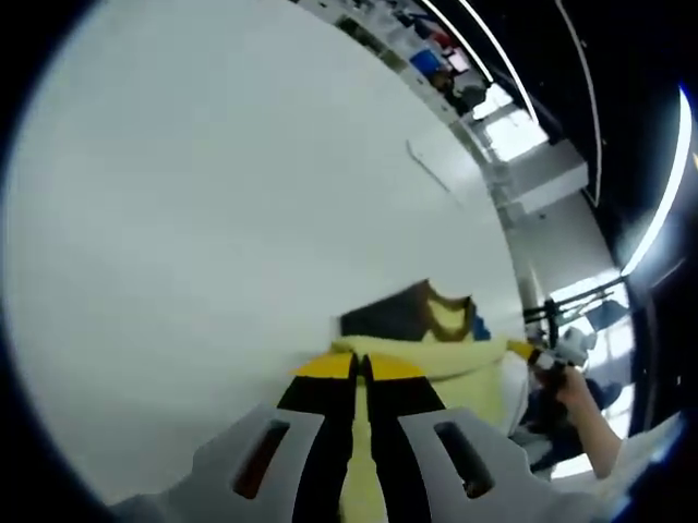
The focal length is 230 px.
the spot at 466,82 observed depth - 5146 mm.
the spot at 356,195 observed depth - 225 mm.
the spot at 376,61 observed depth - 592 mm.
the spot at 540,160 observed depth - 3084 mm.
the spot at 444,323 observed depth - 250 mm.
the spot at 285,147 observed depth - 181 mm.
